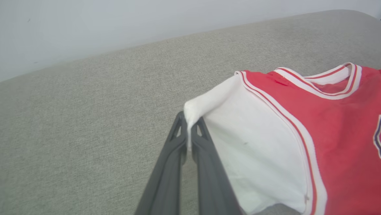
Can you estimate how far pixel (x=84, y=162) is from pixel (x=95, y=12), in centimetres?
38.6 centimetres
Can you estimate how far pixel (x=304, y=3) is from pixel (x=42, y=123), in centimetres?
82.8 centimetres
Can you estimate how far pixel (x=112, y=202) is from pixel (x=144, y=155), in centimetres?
5.6 centimetres
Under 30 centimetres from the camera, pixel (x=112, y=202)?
Yes
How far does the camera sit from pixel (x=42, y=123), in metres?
0.234 metres
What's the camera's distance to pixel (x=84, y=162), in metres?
0.195 metres
